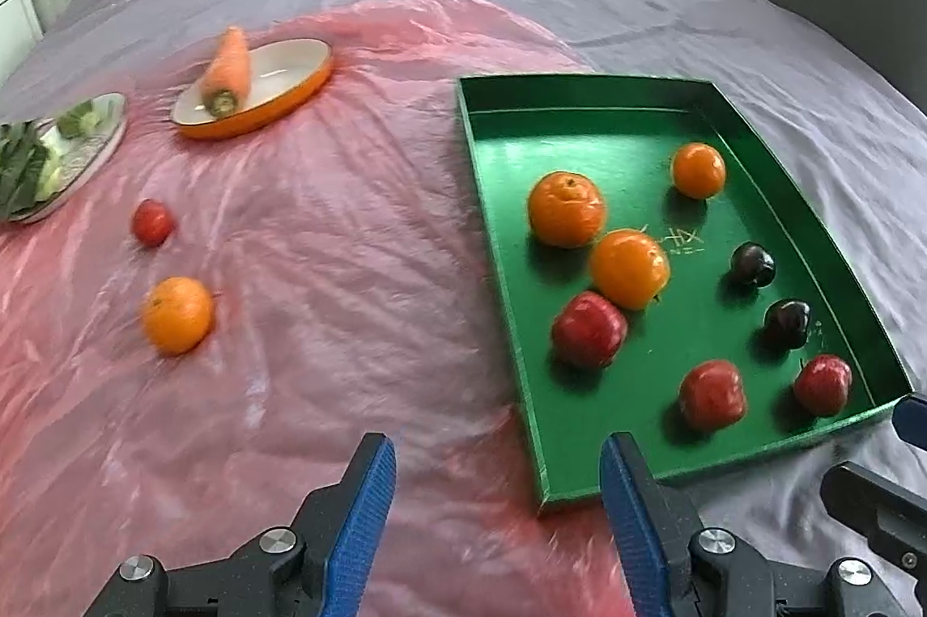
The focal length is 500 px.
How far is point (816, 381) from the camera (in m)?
0.213
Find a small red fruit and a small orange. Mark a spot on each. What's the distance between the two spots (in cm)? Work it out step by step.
Small red fruit: pixel (587, 335), depth ≈ 22.3 cm
Small orange: pixel (627, 262), depth ≈ 24.1 cm
Difference in the image plane ≈ 4.3 cm
Depth difference = 24.1 − 22.3 = 1.8 cm
Straight-line distance = √(difference in the image plane² + depth difference²) = √(4.3² + 1.8²) = 4.7 cm
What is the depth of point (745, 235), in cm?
29.9
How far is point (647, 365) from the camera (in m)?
0.243
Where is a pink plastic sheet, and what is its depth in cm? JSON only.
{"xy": [96, 455], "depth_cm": 20.6}
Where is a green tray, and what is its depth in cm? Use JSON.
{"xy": [614, 130], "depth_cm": 35.7}
